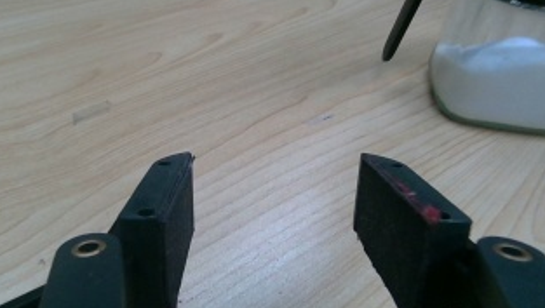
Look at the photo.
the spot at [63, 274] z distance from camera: 0.057 m
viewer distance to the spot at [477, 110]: 0.211 m
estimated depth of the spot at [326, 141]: 0.200 m
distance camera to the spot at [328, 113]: 0.217 m
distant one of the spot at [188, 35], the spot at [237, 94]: the spot at [188, 35]
